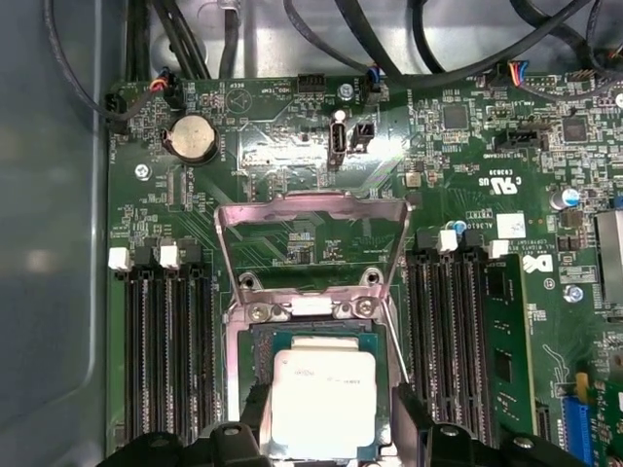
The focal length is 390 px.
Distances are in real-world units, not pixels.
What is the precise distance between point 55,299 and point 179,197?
6.5cm

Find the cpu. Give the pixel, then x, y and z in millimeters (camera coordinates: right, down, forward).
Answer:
(323, 401), at (6, 68, 162)

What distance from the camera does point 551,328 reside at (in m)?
0.18

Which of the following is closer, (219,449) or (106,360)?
(219,449)

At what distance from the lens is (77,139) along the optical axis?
0.16m

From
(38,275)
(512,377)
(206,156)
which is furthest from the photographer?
(206,156)

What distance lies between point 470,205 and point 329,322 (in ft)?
0.28

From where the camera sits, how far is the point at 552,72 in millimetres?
188

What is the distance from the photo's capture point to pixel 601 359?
17.5 centimetres

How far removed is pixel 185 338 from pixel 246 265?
0.04 metres

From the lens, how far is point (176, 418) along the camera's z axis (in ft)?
0.55

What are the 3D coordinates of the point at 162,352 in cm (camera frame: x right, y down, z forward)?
(-6.5, 5.0, 16.8)

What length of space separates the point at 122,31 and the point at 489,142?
191 millimetres

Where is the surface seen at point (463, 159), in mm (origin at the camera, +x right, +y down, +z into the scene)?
(73, -38, 182)

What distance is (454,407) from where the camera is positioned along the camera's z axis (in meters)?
0.17

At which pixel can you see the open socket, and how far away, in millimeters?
(244, 336), 169 millimeters

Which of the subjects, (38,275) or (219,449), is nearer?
(219,449)

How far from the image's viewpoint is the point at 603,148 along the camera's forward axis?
185mm

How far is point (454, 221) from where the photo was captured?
0.588 feet
